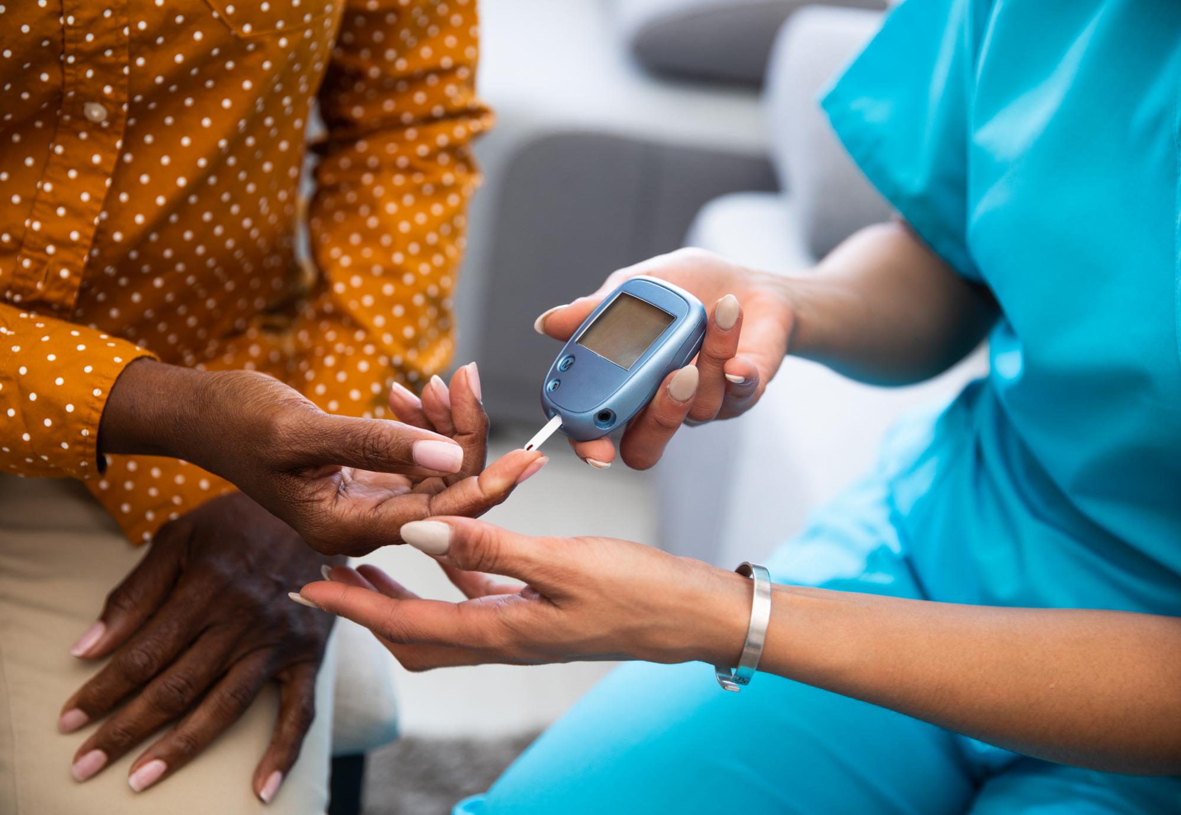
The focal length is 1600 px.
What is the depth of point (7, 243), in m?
0.76
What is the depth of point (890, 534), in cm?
86.3
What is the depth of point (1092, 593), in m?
0.76
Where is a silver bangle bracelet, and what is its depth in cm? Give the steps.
Location: (751, 629)
Endpoints: (737, 690), (764, 566)
Size in pixels = sqrt((764 - 737)**2 + (690 - 566)**2) = 127 px
True size ~ 5.6 cm
Distance from the camera = focal length * true size / size in pixels = 1600 * 5.6 / 127 = 70.6 cm
